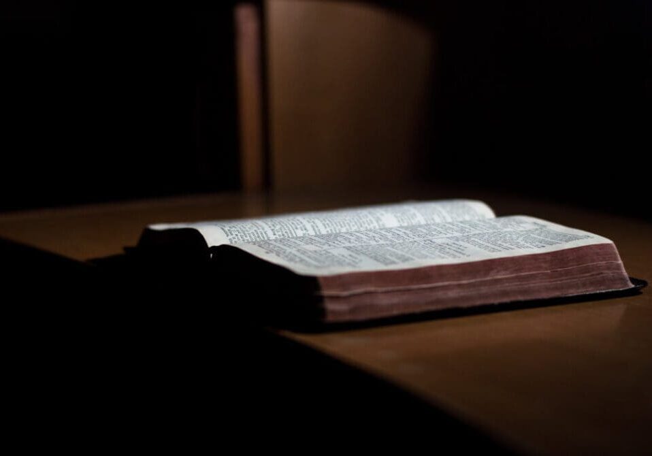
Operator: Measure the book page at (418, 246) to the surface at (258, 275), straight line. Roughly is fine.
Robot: 4 in
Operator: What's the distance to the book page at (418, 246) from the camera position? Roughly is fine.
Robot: 30 in
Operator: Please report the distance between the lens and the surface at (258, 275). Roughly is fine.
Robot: 29 in
